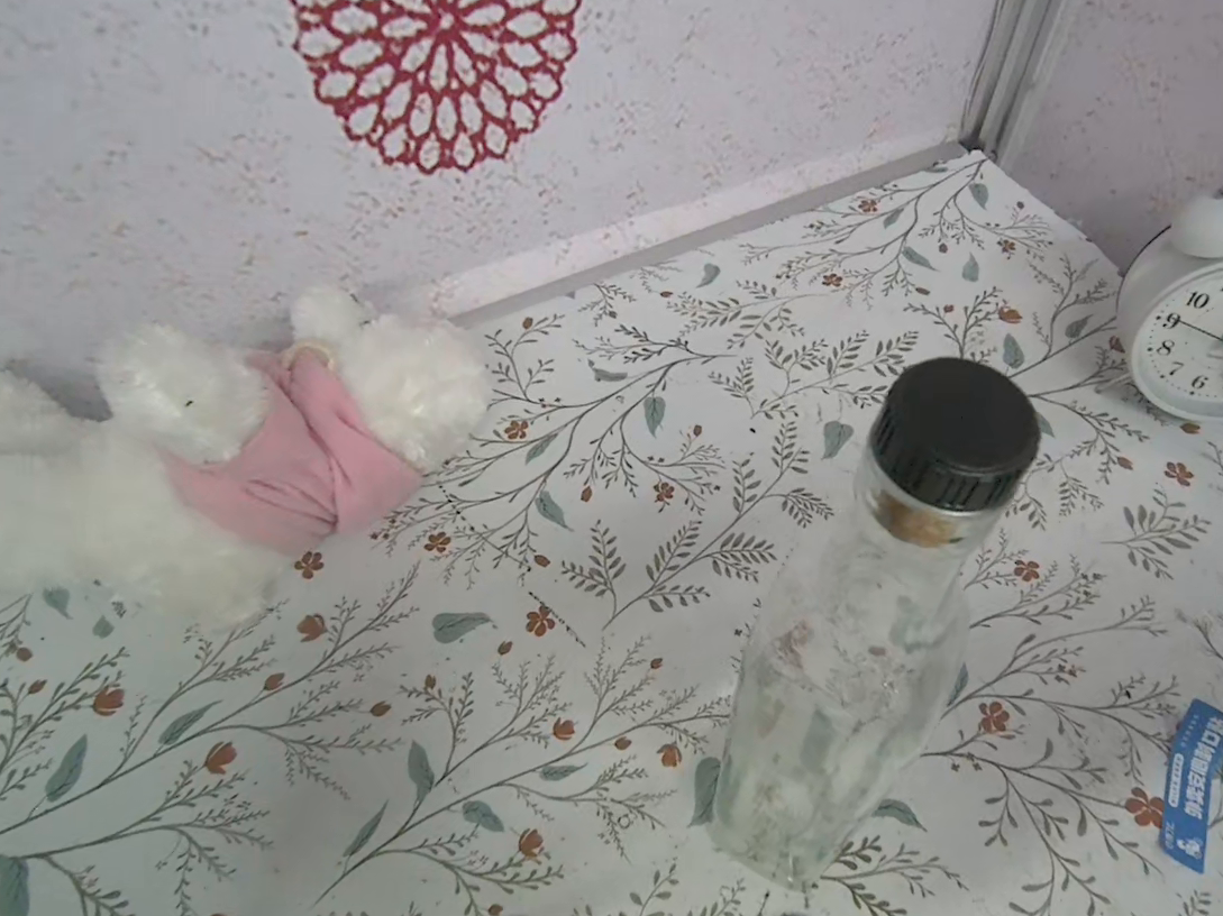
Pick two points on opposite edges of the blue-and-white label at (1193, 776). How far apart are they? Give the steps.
Actual size ~ 7.1 cm
Endpoints: (1176, 859), (1209, 705)
Size in pixels = sqrt((1209 - 1176)**2 + (859 - 705)**2) = 157 px
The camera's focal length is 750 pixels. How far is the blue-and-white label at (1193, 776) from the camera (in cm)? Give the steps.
Depth = focal length * actual size / size in pixels = 750 * 7.1 / 157 = 33.9 cm
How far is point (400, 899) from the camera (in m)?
0.34
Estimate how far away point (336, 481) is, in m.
0.37
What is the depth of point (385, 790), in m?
0.36
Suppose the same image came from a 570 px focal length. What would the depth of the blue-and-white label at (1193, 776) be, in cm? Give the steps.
Depth = focal length * actual size / size in pixels = 570 * 7.1 / 157 = 25.8 cm
